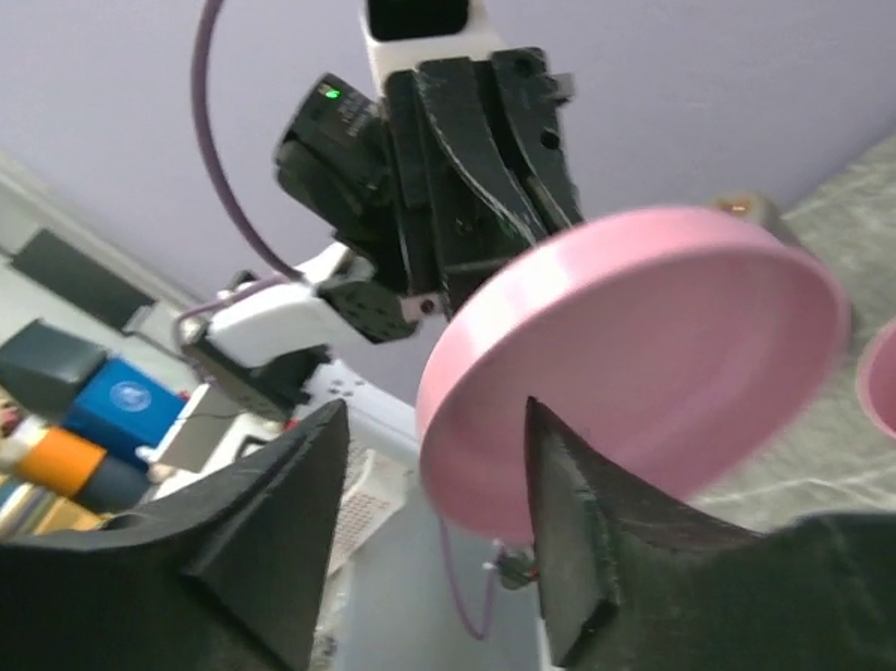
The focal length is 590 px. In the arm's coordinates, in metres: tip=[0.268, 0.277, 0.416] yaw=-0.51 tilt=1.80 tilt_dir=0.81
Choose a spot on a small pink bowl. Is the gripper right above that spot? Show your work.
Small pink bowl: pixel (890, 363)
Spot straight below the gripper: (444, 419)
Gap right in the picture: about 0.109 m
Gap up in the picture: about 0.176 m
Picture right, in the arm's axes = (cos(yaw), sin(yaw)) = (cos(-0.51), sin(-0.51)) = (0.873, -0.488)
Picture up, in the arm's axes = (-sin(yaw), cos(yaw)) = (0.488, 0.873)
Move = gap right * picture right + gap up * picture up = 0.109 * (0.873, -0.488) + 0.176 * (0.488, 0.873) = (0.181, 0.100) m
New position = tip + move = (0.268, 0.277) + (0.181, 0.100) = (0.449, 0.377) m
Distance to move = sqrt(0.181^2 + 0.100^2) = 0.207 m
Lined up (within 0.02 m)? 0.207 >= 0.02, so no
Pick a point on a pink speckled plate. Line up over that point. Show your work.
Pink speckled plate: pixel (675, 334)
Spot straight below the gripper: (444, 419)
Gap right in the picture: about 0.052 m
Gap up in the picture: about 0.032 m
Picture right, in the arm's axes = (cos(yaw), sin(yaw)) = (cos(-0.51), sin(-0.51)) = (0.873, -0.488)
Picture up, in the arm's axes = (-sin(yaw), cos(yaw)) = (0.488, 0.873)
Move = gap right * picture right + gap up * picture up = 0.052 * (0.873, -0.488) + 0.032 * (0.488, 0.873) = (0.061, 0.003) m
New position = tip + move = (0.268, 0.277) + (0.061, 0.003) = (0.329, 0.280) m
Distance to move = sqrt(0.061^2 + 0.003^2) = 0.061 m
Lined up to begin with (within 0.02 m)? 0.061 >= 0.02, so no
